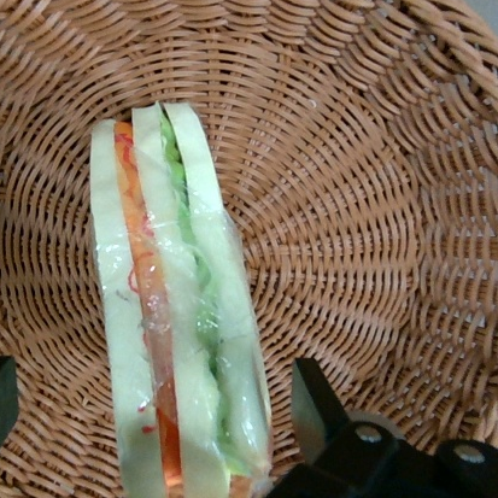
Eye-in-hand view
Q1. What's the planar correction from the current tool axis to the sandwich @ (179, 318), in mm? Leave out the unit. Count right and down as positive.
A1. [8, -22]

Q2. What's the planar correction from the current tool axis to the basket @ (382, 136), in mm? Leave out the unit. Use signs: + is right and down.
A2. [101, -79]

